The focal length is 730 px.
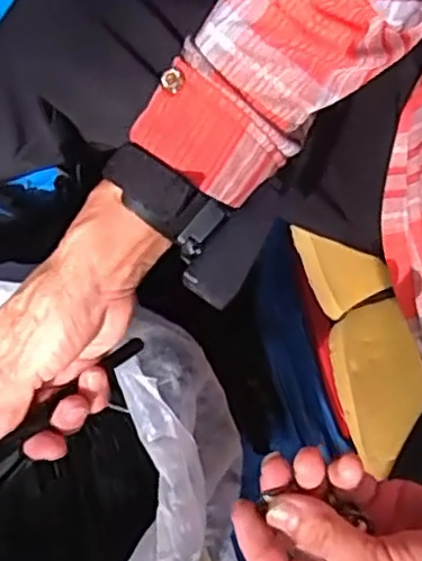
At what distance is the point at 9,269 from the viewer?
653 mm

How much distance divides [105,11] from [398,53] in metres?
0.253

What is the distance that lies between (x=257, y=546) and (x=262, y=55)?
0.230 m

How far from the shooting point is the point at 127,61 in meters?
0.534

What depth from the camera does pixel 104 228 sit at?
0.363 m

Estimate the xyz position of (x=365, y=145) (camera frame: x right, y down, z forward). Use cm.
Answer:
(11.3, -9.8, 51.6)

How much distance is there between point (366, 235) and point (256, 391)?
312mm

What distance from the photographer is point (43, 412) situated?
15.87 inches

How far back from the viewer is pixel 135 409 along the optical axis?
468 mm

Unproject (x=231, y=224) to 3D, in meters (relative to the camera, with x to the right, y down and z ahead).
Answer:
(0.012, -0.031, 0.394)

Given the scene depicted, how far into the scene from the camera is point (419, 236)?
437mm

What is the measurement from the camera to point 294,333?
77.1 centimetres

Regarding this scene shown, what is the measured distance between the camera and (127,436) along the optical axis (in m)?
0.499

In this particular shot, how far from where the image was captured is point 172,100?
14.07 inches

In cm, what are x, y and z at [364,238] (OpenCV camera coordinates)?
(11.5, -3.1, 53.2)

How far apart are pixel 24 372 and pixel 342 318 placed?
28.7 cm
